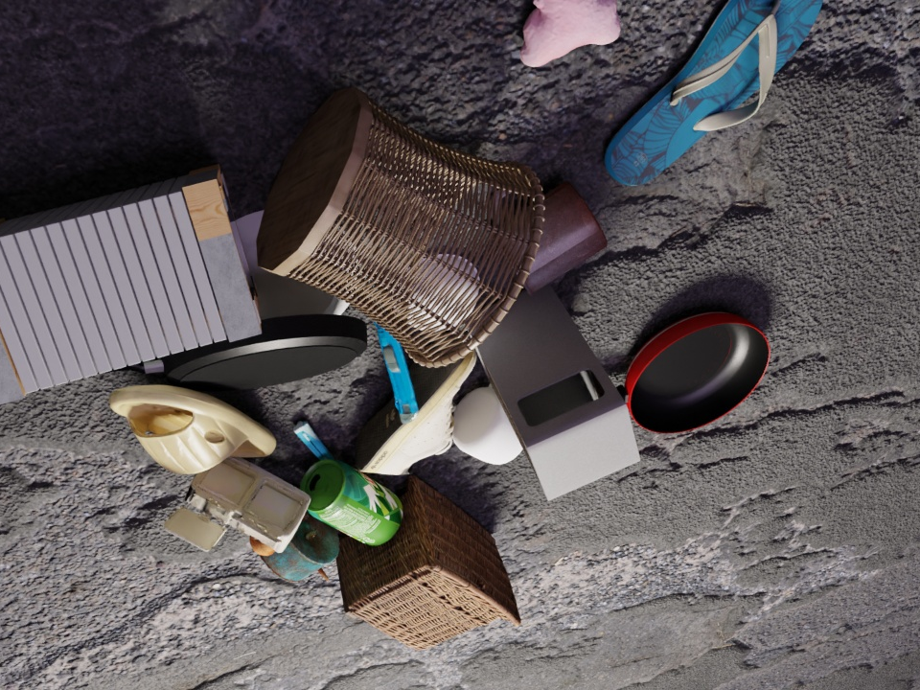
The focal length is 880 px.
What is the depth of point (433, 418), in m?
1.096
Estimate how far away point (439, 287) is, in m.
1.029
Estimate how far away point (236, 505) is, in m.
1.044
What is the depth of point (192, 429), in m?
0.981
